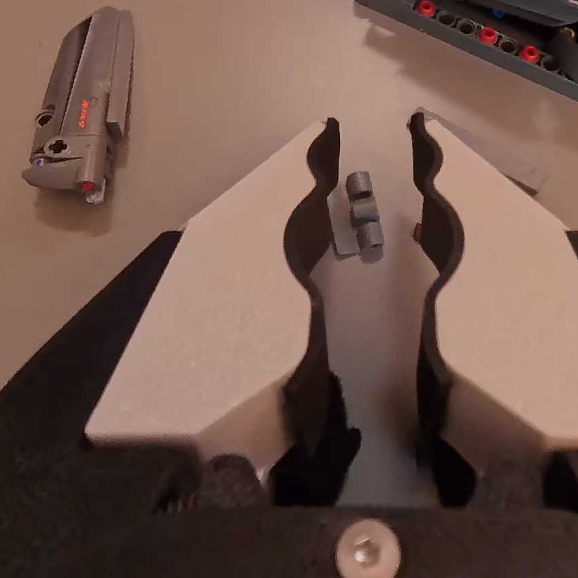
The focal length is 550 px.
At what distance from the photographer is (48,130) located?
0.567 ft

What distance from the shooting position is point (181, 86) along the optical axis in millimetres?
186

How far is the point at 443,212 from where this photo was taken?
9.6 centimetres

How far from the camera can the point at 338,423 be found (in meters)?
0.163

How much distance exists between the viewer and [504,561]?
0.173ft

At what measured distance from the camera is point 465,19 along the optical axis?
171 mm

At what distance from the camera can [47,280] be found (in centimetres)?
17.8

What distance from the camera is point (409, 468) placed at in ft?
0.524

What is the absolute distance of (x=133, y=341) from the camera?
0.081 metres
